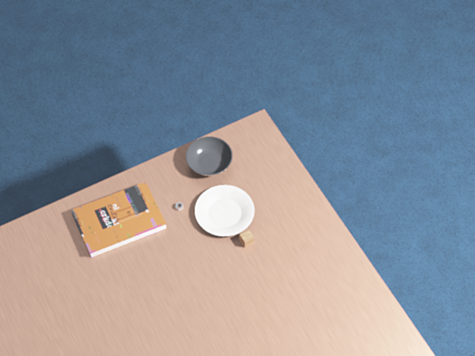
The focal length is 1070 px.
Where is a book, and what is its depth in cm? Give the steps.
Position in the image: (118, 219)
Opposite edges: (80, 234), (156, 204)
Size in the image = √((156 − 80)² + (234 − 204)²) = 82 px
Actual size ≈ 21.1 cm
Depth = focal length × actual size / size in the image = 1070 × 21.1 / 82 = 275.3 cm
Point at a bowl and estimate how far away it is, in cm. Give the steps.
Position in the image: (209, 156)
Opposite edges: (186, 156), (232, 156)
Size in the image = 232 − 186 = 46 px
Actual size ≈ 12.5 cm
Depth = focal length × actual size / size in the image = 1070 × 12.5 / 46 = 290.8 cm
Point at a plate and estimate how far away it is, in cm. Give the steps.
Position in the image: (224, 210)
Opposite edges: (195, 210), (254, 210)
Size in the image = 254 − 195 = 59 px
Actual size ≈ 15.5 cm
Depth = focal length × actual size / size in the image = 1070 × 15.5 / 59 = 281.1 cm
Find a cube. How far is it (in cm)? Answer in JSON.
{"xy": [246, 238], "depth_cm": 277.4}
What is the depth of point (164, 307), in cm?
269.9
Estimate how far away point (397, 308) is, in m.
2.698
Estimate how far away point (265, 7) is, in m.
4.053
